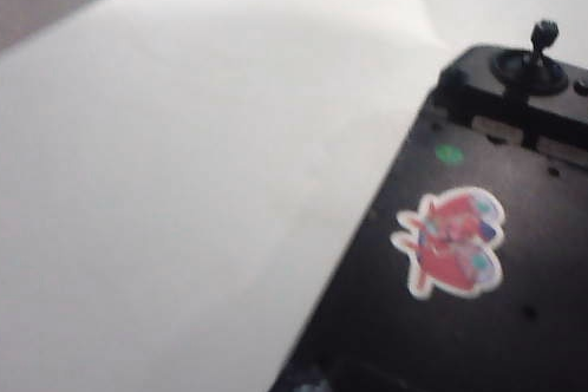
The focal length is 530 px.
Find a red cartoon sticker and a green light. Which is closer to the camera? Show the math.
Red cartoon sticker: pixel (452, 235), depth ≈ 17.1 cm
Green light: pixel (450, 154), depth ≈ 20.0 cm
Compare the depths: 17.1 < 20.0
Answer: red cartoon sticker
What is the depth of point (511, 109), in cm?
21.4
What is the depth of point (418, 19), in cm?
32.0
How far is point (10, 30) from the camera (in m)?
1.27
